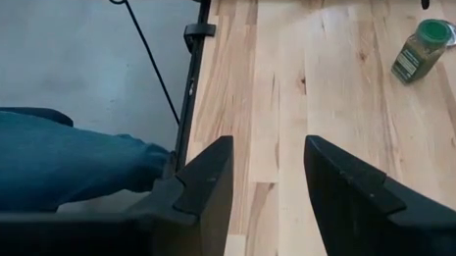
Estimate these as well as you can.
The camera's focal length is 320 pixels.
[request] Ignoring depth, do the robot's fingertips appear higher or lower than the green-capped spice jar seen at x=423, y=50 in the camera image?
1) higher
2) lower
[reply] 2
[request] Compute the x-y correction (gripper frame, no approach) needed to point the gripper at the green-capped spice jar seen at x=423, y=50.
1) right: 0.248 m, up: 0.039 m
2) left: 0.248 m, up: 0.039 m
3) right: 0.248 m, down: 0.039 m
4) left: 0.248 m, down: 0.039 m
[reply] 3
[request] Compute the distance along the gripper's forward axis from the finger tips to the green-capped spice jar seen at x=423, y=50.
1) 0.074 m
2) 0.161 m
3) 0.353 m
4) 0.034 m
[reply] 3
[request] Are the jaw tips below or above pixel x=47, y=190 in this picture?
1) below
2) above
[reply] 2
